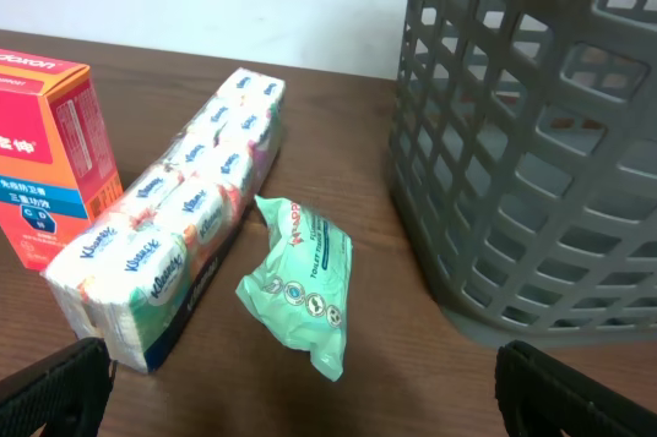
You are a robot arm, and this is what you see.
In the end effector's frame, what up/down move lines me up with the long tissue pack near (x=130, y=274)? down 1.6 inches
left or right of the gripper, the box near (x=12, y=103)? left
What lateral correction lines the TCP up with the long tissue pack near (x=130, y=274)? left 3.4 inches
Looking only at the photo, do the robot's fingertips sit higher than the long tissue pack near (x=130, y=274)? nope
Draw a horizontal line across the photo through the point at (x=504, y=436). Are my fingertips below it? nope
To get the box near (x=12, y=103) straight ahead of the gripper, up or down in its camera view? up
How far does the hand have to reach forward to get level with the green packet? 4.6 inches
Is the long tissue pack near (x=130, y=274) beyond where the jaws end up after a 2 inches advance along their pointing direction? yep
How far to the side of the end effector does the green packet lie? left 0.2 inches
